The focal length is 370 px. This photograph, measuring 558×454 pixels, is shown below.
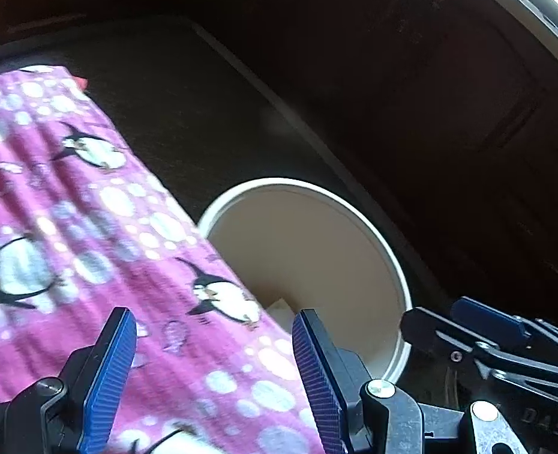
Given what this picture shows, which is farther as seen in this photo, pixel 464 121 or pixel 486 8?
pixel 464 121

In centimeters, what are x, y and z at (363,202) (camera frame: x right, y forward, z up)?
(27.4, 117.8, 8.0)

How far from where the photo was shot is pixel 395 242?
1152mm

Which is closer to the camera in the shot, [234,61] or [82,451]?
[82,451]

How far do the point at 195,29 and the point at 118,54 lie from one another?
15.62 inches

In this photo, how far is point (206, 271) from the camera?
23.1 centimetres

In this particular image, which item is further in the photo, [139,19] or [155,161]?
[139,19]

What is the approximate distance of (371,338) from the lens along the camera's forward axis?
446 millimetres

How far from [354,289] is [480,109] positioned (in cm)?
64.3

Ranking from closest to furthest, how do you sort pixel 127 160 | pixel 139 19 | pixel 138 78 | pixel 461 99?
pixel 127 160
pixel 461 99
pixel 138 78
pixel 139 19

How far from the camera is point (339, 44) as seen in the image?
99.4 cm

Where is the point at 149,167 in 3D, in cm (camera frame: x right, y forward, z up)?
(-33.8, 92.9, 15.8)

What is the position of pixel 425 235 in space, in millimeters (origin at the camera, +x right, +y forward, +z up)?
(449, 1073, -23)

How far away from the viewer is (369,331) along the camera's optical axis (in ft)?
1.495

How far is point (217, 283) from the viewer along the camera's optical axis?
230 mm

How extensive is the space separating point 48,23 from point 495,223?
4.917ft

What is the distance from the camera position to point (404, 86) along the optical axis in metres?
0.926

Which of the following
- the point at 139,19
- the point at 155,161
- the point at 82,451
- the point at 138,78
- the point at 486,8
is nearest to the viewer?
the point at 82,451

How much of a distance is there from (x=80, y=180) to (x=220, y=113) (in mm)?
996

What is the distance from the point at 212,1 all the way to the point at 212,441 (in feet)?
4.756

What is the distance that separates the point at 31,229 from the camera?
0.189 meters

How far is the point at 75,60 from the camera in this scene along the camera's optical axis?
1030 mm

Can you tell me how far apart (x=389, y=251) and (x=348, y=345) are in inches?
5.52
